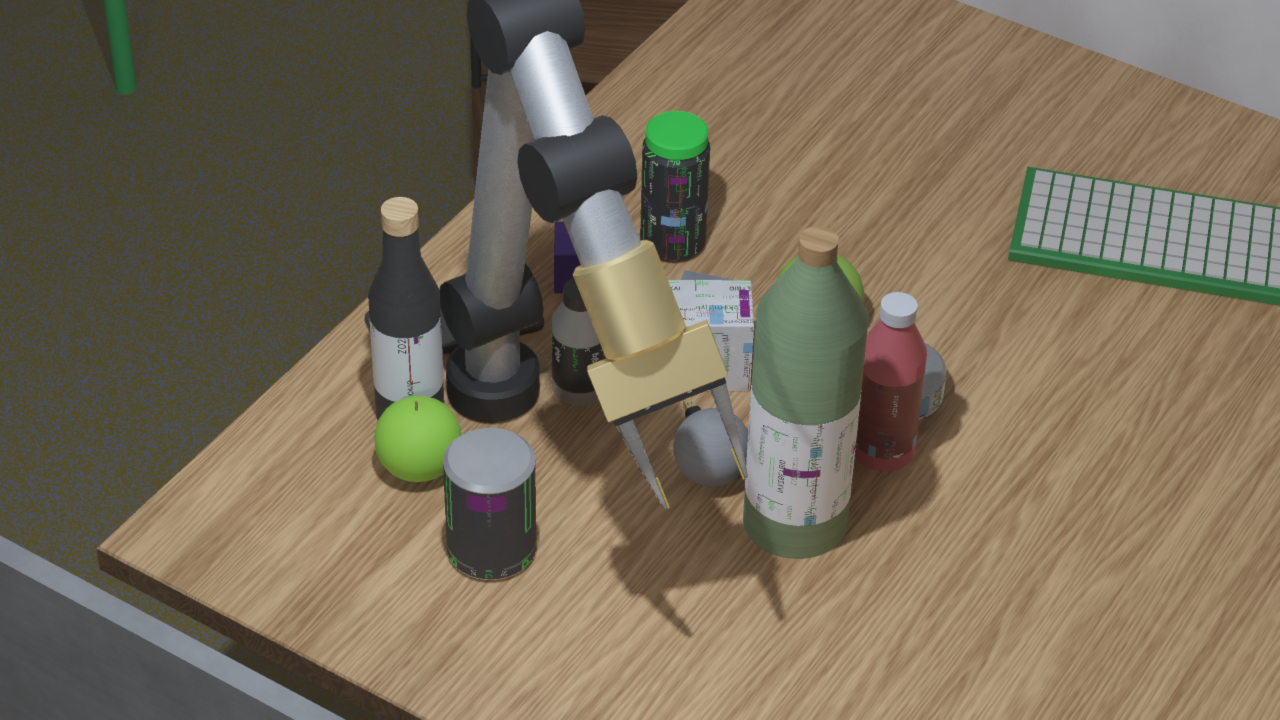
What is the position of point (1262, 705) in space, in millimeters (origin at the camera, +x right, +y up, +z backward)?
(492, -273, -2143)

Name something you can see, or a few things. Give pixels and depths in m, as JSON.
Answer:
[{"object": "jar", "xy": [675, 184], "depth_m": 2.451}]

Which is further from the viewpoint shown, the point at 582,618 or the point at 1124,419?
the point at 1124,419

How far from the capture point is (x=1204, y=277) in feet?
8.194

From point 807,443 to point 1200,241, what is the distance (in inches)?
22.38

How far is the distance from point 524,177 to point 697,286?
380 millimetres

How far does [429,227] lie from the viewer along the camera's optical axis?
351.4 centimetres

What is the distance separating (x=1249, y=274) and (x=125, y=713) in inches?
43.20

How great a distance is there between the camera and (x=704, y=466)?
2266 mm

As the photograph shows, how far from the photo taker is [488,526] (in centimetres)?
217.6

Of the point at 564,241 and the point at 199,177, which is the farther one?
the point at 199,177

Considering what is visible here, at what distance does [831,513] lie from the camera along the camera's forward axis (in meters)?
2.223

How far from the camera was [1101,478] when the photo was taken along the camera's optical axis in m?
2.324

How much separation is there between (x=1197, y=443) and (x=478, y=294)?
25.15 inches

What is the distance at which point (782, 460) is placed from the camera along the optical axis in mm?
2175

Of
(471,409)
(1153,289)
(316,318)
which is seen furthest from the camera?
(316,318)

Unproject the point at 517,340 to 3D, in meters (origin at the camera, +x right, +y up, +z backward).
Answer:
(-0.105, 0.017, -2.335)

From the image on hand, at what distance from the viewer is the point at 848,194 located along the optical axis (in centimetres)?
259.8
